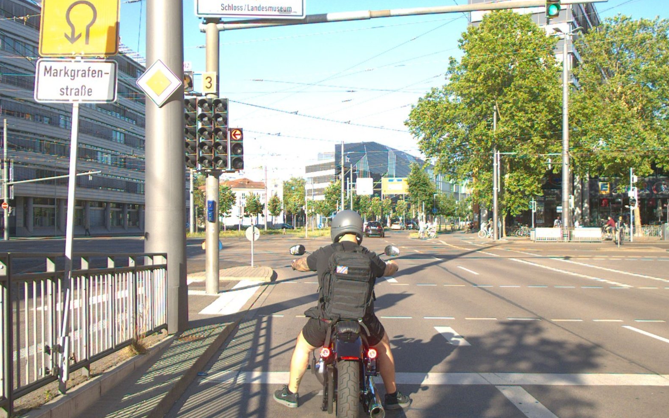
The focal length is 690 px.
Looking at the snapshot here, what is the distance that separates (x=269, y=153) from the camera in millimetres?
45636

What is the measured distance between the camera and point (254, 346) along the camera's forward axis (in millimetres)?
8380

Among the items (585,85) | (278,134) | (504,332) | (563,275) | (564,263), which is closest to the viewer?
(504,332)

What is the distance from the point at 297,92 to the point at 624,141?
43026 mm

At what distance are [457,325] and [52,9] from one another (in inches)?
281

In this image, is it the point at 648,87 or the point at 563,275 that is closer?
the point at 563,275

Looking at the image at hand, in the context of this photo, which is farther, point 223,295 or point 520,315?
point 223,295

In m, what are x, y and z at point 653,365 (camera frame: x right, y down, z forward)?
(3.50, 1.64, 7.51)

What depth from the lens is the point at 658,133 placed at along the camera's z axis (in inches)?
2428

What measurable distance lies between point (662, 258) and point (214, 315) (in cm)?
2348

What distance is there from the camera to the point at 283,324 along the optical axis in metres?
10.1

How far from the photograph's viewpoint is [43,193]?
7804 centimetres

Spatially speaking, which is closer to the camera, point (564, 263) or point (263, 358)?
point (263, 358)

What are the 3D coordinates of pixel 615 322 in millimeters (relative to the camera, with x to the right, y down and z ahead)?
(4412, 1697, 10727)

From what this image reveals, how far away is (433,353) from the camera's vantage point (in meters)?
8.12

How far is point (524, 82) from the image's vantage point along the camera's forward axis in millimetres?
60418

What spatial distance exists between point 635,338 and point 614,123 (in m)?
57.2

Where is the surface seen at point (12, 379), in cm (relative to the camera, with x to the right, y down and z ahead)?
(-215, 108, 459)

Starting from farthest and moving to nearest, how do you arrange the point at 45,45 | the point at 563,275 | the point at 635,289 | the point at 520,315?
the point at 563,275, the point at 635,289, the point at 520,315, the point at 45,45

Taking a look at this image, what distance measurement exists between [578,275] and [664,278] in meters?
2.31

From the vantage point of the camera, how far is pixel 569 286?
1675cm

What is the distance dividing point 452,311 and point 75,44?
8.09 meters

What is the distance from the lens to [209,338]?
831 cm
